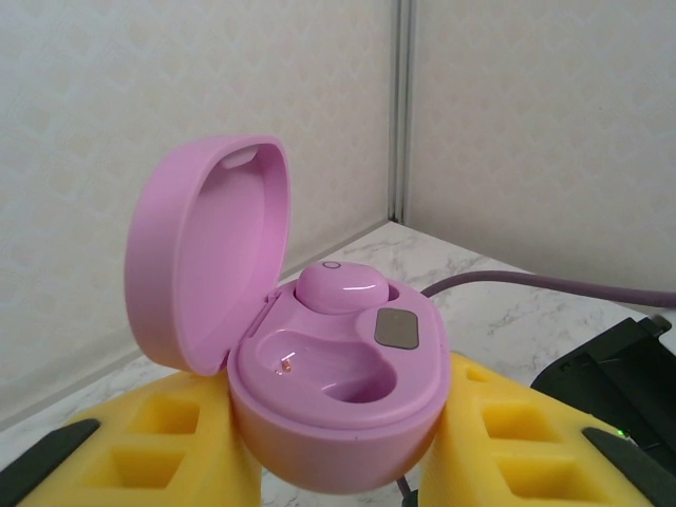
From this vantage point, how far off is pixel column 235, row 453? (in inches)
2.6 inches

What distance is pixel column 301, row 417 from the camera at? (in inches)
2.3 inches

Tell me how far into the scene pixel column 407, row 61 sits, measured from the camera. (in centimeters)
80.5 centimeters

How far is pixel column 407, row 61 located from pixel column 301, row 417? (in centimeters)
85.9 centimeters

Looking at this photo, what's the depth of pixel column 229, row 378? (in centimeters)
6.8 centimeters

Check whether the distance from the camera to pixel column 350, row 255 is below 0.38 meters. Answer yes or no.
No

